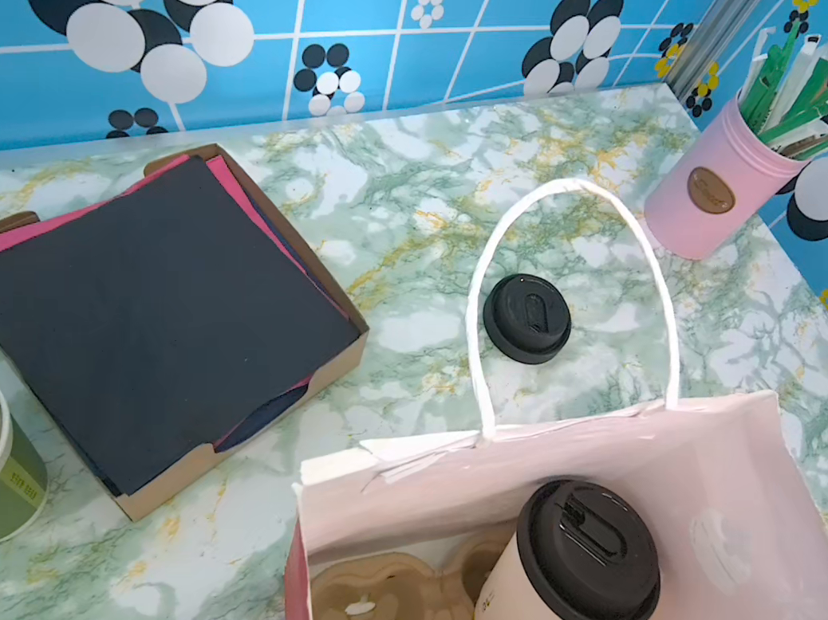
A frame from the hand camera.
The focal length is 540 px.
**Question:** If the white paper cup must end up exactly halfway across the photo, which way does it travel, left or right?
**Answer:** left

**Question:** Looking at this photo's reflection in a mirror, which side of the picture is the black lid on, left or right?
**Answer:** left

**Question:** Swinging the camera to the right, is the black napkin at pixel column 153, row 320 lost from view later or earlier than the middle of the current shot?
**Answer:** earlier

